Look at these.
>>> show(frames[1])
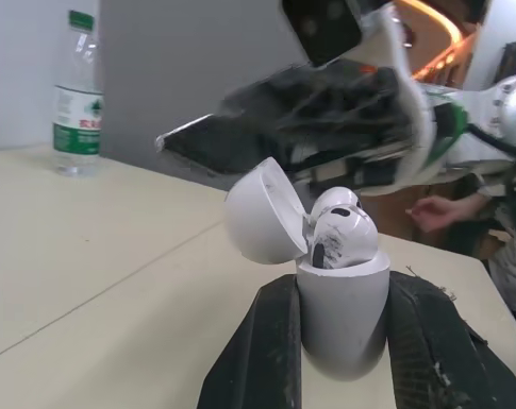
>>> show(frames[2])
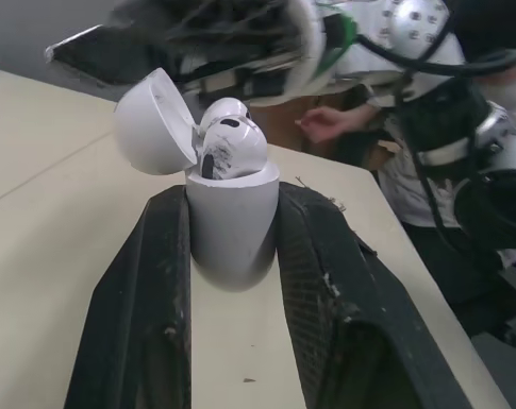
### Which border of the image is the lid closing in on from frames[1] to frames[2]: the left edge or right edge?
left edge

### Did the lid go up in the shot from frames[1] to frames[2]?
yes

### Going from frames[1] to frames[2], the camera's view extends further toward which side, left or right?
right

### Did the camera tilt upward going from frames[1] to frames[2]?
no

